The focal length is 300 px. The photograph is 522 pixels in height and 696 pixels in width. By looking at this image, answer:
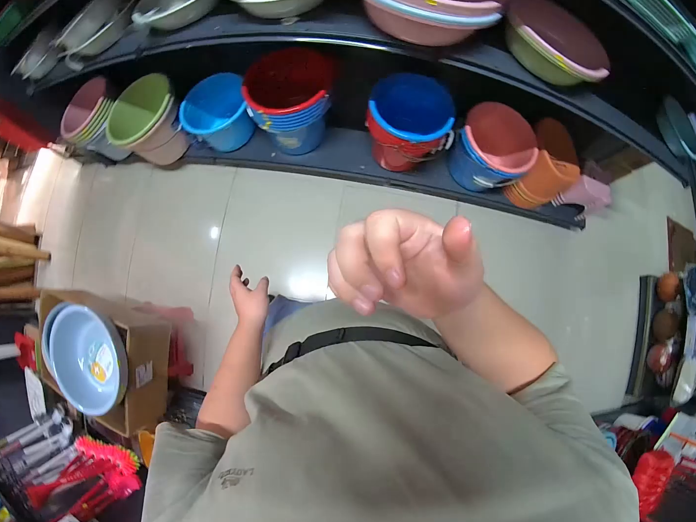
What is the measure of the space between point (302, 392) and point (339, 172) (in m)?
1.33

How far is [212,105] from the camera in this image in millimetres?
1189

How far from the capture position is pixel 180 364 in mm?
1363

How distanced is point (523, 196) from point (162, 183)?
1.98 m

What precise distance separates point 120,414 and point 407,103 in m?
1.63

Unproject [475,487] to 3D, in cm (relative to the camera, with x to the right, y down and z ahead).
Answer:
(8.3, 15.5, 15.0)

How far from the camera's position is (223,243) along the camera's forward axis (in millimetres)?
1541

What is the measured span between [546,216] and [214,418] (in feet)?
6.27

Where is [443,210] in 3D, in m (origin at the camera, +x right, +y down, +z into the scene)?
(0.521, -0.278, 1.595)

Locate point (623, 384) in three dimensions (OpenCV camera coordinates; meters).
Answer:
(2.143, 0.978, 1.477)

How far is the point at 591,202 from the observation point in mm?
1278

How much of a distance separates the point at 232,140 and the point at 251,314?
1230 millimetres

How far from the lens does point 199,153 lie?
1452 millimetres

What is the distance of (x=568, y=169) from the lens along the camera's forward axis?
113.7cm

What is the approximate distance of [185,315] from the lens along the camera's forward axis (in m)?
1.33

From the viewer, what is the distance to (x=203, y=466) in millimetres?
255

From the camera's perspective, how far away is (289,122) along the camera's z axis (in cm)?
106.8
